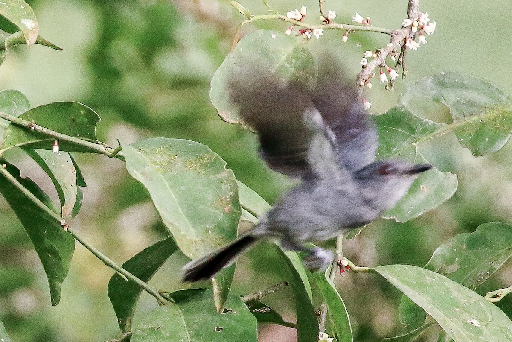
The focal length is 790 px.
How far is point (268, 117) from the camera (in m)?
0.394
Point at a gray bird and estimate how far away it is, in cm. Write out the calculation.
Pixel: (320, 164)
Opposite edges: (285, 248), (338, 82)
Size in the image = sqrt((338 - 285)**2 + (248 - 82)**2) = 174 px
Actual size ~ 9.1 cm
Depth = focal length * actual size / size in the image = 790 * 9.1 / 174 = 41.3 cm
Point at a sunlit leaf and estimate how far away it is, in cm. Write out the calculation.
Pixel: (189, 196)
Opposite edges: (155, 139), (232, 279)
Size in the image = sqrt((232 - 155)**2 + (279 - 139)**2) = 160 px
Actual size ~ 6.8 cm
Depth = focal length * actual size / size in the image = 790 * 6.8 / 160 = 33.6 cm
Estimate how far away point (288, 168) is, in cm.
42.1
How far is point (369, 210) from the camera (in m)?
0.416
